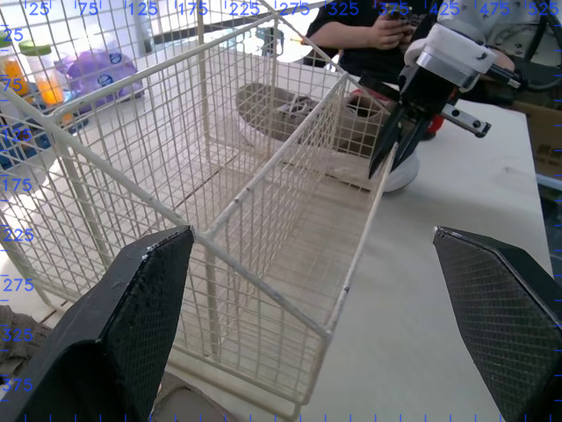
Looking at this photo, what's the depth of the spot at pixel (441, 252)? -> about 9.7 cm
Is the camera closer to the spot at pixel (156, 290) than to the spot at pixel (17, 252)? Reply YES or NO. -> YES
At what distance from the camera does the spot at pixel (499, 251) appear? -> about 7.3 cm
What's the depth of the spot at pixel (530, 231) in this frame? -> about 39.3 cm
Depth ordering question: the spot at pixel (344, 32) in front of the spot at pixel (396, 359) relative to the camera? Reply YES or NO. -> NO
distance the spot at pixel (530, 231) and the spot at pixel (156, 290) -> about 45.0 cm
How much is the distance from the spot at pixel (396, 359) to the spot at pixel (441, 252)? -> about 19.7 cm
